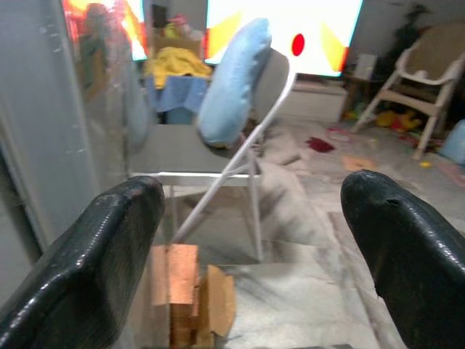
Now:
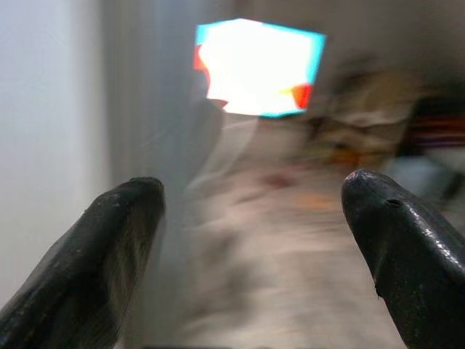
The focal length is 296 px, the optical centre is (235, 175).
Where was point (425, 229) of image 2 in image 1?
on the gripper
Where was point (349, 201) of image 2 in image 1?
on the gripper
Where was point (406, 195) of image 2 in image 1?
on the gripper
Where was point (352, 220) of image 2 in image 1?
on the gripper
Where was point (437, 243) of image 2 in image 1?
on the gripper
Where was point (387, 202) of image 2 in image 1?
on the gripper
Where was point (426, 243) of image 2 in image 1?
on the gripper
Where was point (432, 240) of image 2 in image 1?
on the gripper
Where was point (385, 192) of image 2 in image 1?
on the gripper
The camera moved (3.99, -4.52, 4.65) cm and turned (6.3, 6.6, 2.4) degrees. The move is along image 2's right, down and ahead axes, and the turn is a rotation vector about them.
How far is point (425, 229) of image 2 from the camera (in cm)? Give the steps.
In image 1: it moves with the camera, so can't triangulate
Estimated depth ≈ 6.4 cm
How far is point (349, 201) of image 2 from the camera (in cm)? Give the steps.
In image 1: it moves with the camera, so can't triangulate
Estimated depth ≈ 9.9 cm
